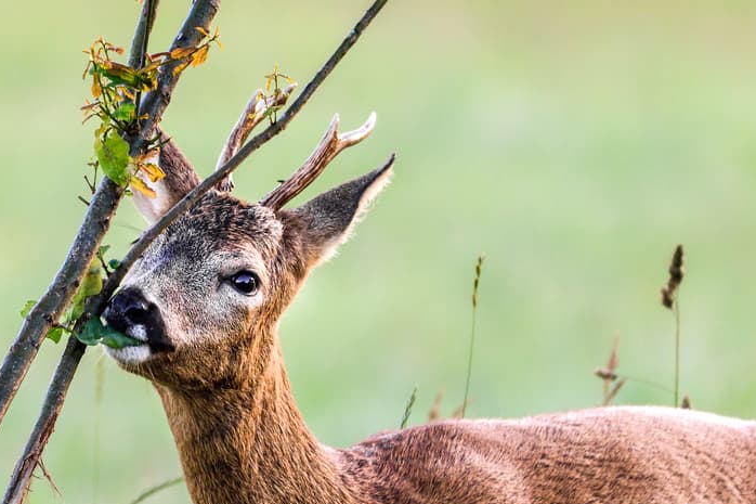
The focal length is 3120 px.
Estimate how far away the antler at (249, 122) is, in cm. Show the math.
Endpoints: (290, 83), (223, 191)
True size: about 36.7 cm
Size in pixels = sqrt((290 - 223)^2 + (191 - 83)^2) = 127 px
Distance from the camera = focal length * true size / size in pixels = 3120 * 36.7 / 127 = 901.6 cm
